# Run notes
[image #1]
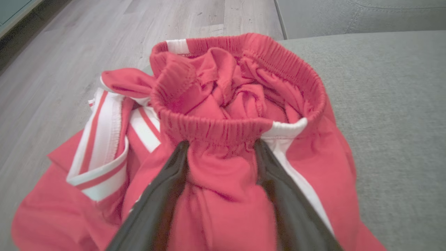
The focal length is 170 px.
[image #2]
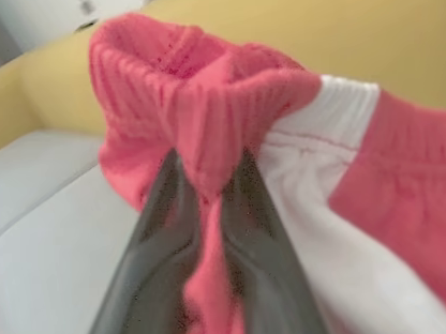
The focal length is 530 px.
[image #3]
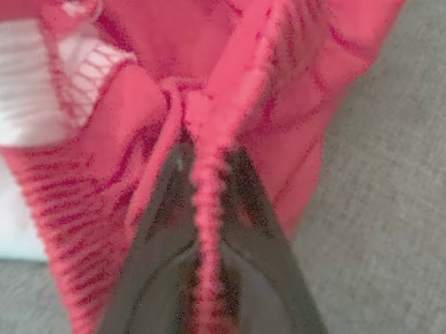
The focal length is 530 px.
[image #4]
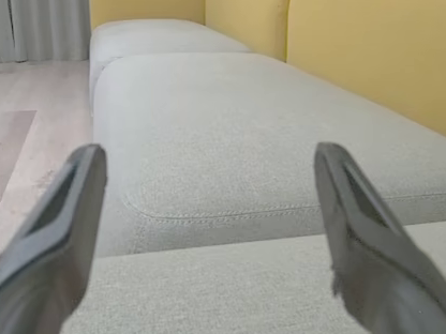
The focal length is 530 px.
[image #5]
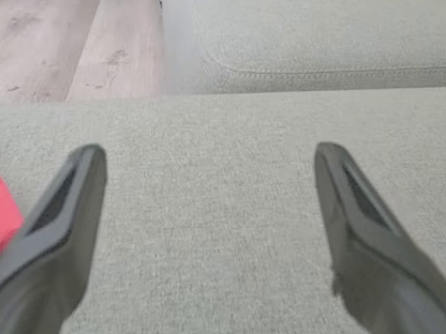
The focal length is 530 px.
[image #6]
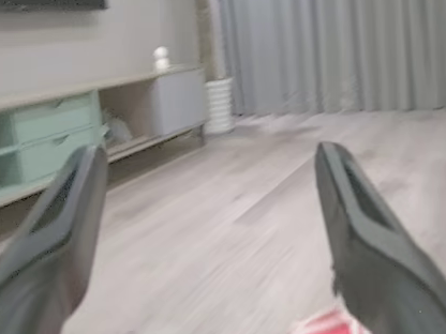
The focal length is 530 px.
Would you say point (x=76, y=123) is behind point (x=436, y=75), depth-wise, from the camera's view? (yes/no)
no
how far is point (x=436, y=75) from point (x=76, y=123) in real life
250.3 cm
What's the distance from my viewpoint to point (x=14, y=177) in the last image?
202.4 cm
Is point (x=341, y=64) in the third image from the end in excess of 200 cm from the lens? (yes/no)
no
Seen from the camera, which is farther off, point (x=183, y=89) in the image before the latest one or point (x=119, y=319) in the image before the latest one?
point (x=183, y=89) in the image before the latest one
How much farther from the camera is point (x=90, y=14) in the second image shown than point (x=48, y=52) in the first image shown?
105.3 cm
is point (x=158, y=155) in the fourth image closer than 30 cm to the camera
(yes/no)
no
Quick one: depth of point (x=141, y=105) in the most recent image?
277.8 cm
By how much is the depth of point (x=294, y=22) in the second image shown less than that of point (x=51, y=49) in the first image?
31.4 cm
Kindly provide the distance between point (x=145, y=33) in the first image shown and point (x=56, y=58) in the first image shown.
61.6 cm
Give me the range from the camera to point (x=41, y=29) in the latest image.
247.0 cm
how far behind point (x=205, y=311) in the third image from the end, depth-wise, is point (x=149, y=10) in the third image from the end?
241.2 cm
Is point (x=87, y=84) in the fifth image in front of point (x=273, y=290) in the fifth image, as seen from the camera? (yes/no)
no
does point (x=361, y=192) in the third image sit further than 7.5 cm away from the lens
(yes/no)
yes
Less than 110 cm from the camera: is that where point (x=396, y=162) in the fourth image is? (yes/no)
yes
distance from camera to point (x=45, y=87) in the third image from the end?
272.2 cm
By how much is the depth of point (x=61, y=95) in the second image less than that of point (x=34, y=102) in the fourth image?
44.8 cm
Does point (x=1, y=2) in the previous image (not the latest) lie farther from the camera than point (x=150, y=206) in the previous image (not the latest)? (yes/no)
yes
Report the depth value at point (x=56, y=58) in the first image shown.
105.8 cm
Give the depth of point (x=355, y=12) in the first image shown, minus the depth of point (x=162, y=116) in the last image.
-246.3 cm
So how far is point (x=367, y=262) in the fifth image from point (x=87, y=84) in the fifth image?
140.2 cm
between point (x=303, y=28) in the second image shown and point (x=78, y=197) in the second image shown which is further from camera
point (x=78, y=197) in the second image shown
